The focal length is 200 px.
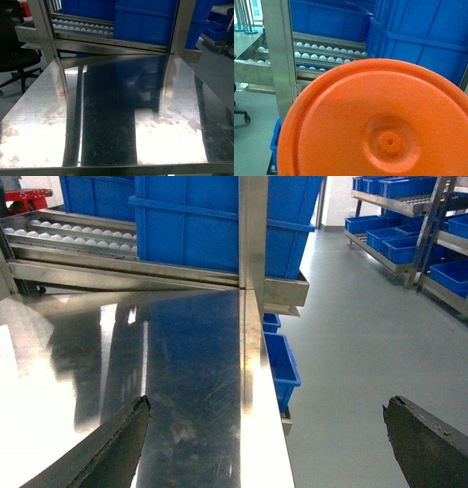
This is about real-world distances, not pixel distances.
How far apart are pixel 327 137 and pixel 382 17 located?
0.758 m

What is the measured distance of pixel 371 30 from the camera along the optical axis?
90.0 cm

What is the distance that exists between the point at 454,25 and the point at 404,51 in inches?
6.96

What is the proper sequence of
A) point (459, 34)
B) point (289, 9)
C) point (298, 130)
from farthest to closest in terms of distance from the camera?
1. point (459, 34)
2. point (289, 9)
3. point (298, 130)

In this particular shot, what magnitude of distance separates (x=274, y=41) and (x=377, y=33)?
422mm

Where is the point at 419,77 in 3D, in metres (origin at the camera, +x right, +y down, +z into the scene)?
(0.024, -0.004, 0.072)

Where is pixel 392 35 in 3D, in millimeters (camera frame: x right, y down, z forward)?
(133, -169, 674)

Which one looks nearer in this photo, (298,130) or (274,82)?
(298,130)

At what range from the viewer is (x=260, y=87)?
0.664 metres

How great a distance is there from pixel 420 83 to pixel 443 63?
740 mm

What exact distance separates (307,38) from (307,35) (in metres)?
0.015

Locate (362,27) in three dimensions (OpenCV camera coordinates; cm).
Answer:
(5.8, -32.9, 113.4)

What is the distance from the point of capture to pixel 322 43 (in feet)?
3.446

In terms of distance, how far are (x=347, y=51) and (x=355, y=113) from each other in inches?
39.51

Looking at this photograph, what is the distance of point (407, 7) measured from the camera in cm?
65.4

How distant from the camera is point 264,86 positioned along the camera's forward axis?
664 mm

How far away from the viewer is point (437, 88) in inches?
2.81

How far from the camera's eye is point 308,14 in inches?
41.34

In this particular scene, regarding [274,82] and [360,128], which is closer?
[360,128]

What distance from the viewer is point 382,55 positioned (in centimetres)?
72.7

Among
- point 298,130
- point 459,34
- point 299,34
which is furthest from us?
point 299,34

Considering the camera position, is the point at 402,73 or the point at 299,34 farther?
the point at 299,34

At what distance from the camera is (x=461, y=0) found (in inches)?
25.70
